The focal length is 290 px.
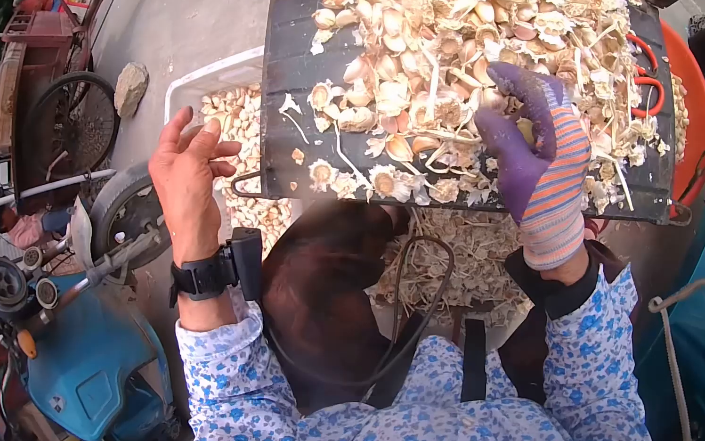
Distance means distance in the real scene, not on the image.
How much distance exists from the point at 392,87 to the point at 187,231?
0.227 m

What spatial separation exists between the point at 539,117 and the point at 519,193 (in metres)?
0.051

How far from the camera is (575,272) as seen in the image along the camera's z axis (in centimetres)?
16.8

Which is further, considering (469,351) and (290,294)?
(469,351)

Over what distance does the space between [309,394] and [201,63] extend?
105.6 centimetres

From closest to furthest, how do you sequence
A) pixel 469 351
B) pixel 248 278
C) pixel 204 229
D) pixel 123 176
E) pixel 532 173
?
1. pixel 532 173
2. pixel 204 229
3. pixel 248 278
4. pixel 469 351
5. pixel 123 176

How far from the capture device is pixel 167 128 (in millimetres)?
230

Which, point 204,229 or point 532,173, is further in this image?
point 204,229

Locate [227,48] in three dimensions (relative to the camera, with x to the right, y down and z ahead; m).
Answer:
(-0.444, -0.581, 0.801)

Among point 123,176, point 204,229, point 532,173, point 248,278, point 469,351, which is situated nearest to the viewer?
point 532,173

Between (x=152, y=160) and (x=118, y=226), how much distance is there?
0.738 metres

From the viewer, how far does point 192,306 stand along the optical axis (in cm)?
22.6

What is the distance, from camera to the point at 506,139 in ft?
0.554

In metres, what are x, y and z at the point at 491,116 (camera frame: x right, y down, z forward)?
(0.098, -0.073, 0.179)

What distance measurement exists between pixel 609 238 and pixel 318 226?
766 millimetres

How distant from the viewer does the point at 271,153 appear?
13.40 inches

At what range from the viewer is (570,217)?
6.12 inches

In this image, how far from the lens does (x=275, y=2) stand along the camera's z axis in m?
0.293

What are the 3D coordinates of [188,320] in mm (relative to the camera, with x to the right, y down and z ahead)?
(-153, 95, 228)

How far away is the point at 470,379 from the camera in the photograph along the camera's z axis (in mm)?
313

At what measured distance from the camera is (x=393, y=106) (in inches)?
10.28

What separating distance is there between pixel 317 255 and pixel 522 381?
1.051ft
